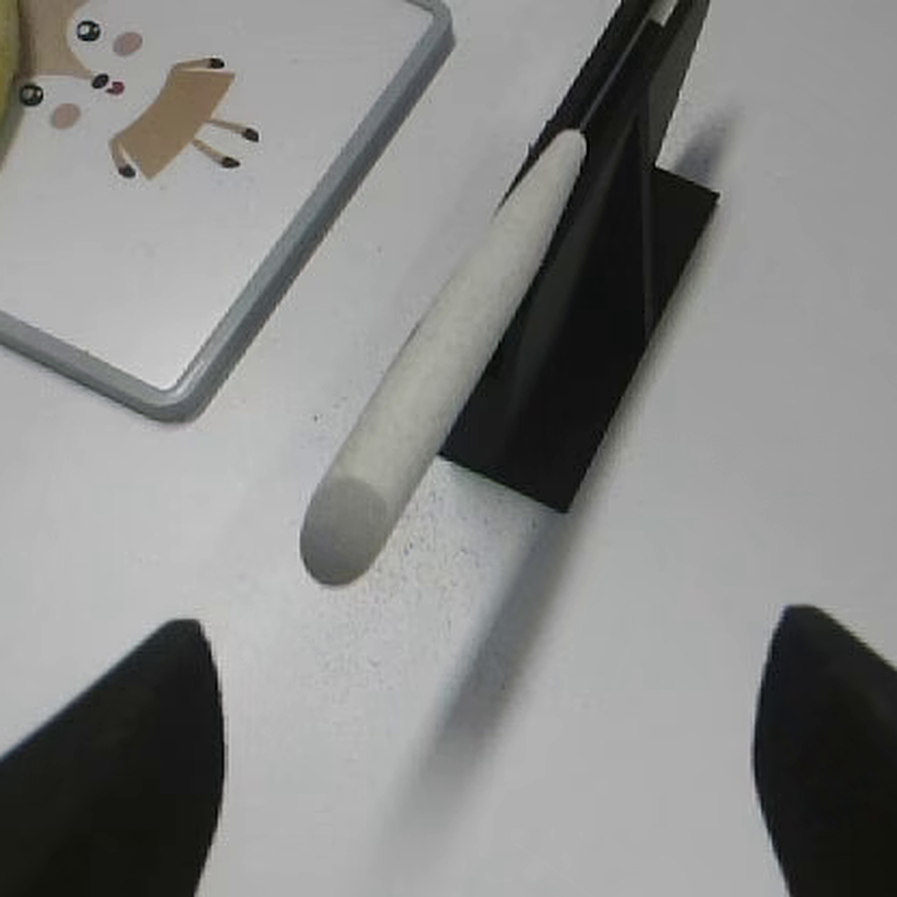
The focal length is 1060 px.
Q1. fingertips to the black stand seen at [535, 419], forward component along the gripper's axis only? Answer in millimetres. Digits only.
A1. 259

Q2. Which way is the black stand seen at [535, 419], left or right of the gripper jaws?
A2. right

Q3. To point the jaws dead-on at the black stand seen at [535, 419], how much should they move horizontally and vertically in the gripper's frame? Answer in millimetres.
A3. right: 18 and down: 67

